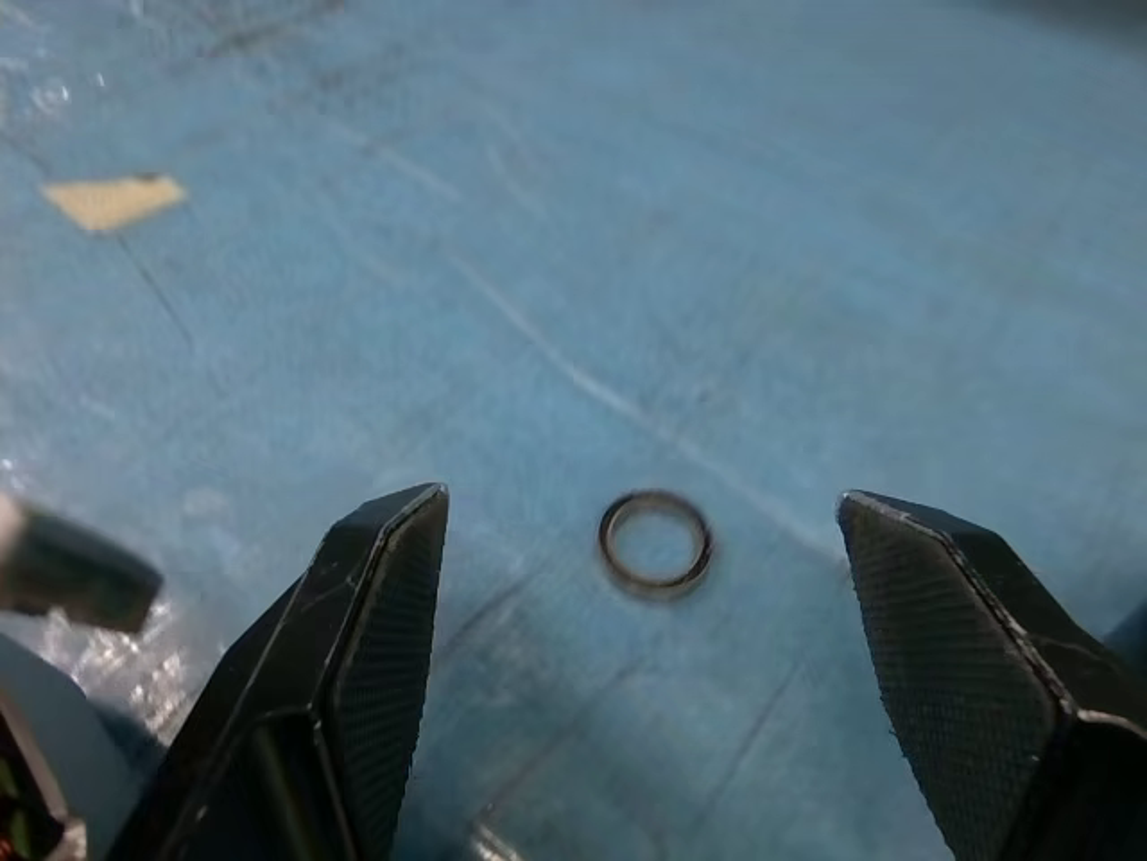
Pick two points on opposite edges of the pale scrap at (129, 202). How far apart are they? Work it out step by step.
Actual span ≈ 3.2 cm
Endpoints: (58, 209), (184, 197)
Span in pixels = √((184 − 58)² + (209 − 197)²) = 127 px
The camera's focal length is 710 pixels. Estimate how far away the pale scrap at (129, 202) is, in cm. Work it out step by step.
Distance from the camera = focal length × actual span / span in pixels = 710 × 3.2 / 127 = 17.9 cm
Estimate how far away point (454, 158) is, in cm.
20.3
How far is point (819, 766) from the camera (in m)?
0.107
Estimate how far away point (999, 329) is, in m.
0.169
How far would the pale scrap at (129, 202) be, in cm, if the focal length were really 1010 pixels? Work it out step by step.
Distance from the camera = focal length × actual span / span in pixels = 1010 × 3.2 / 127 = 25.4 cm
